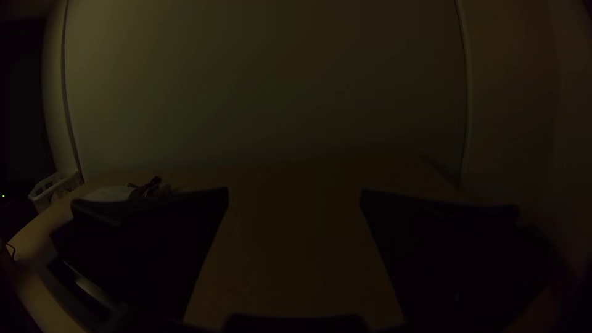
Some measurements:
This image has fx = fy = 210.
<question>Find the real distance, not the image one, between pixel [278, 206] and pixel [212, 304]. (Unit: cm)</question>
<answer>21.5 centimeters</answer>
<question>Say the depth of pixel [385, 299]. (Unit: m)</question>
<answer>0.153 meters</answer>
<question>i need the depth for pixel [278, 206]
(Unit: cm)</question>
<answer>36.2 centimeters</answer>
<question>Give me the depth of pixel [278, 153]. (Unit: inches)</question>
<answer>23.6 inches</answer>
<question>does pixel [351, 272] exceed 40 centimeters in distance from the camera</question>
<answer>No</answer>
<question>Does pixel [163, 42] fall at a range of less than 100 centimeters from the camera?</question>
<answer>Yes</answer>
